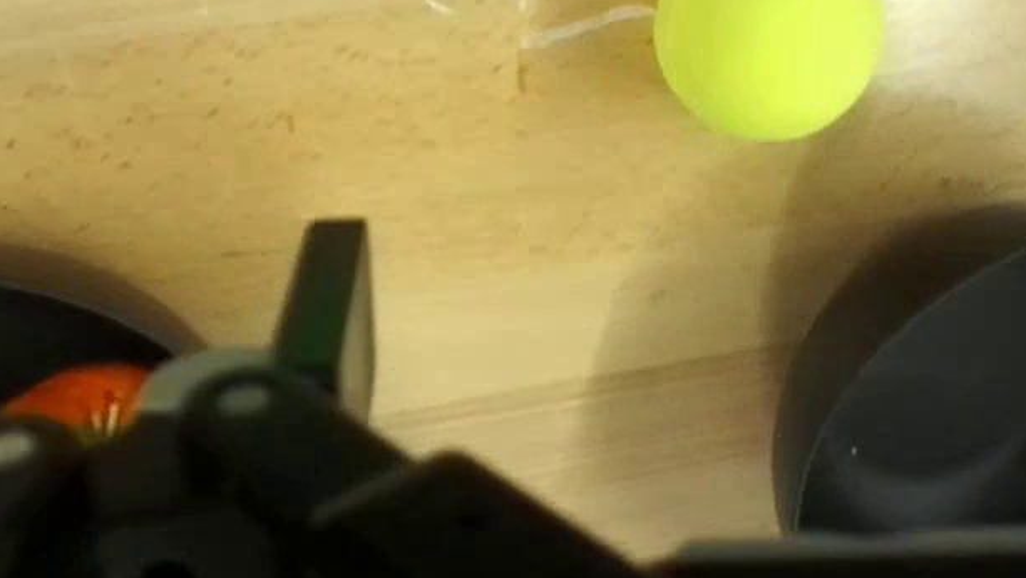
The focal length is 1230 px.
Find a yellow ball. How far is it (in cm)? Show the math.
Pixel: (770, 10)
Endpoints: (655, 27), (882, 27)
Size in pixels = 882 - 655 = 227 px
Actual size: about 5.8 cm
Distance = focal length * actual size / size in pixels = 1230 * 5.8 / 227 = 31.4 cm
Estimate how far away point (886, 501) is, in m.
0.439
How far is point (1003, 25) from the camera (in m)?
0.379
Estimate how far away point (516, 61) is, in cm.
35.0
